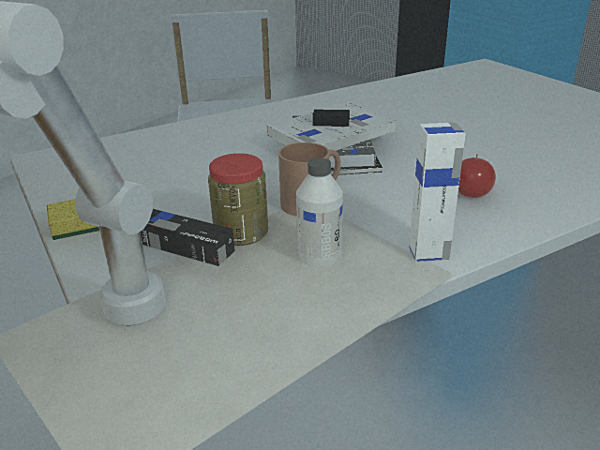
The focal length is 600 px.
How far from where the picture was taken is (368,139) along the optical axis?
3.640ft

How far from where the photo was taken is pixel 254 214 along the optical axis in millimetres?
841

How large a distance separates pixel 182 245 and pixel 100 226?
0.584 ft

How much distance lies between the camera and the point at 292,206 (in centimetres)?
93.1

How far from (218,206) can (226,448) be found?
1032 mm

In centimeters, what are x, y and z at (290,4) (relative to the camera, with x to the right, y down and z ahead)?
(-7.6, -171.1, 463.3)

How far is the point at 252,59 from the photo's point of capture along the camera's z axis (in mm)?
2680

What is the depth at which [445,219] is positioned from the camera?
2.591 ft

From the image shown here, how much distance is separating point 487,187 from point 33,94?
68.3 centimetres

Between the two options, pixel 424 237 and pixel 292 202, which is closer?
pixel 424 237

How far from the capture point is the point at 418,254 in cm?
81.4

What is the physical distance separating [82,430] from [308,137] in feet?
2.133

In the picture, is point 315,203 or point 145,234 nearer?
point 315,203

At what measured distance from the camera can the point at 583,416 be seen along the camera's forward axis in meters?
1.712

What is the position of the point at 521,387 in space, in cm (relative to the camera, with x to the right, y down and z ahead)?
(67.2, 49.3, 181.2)

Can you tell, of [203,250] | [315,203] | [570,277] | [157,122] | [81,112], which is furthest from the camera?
[157,122]

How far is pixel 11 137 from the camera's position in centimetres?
313.7
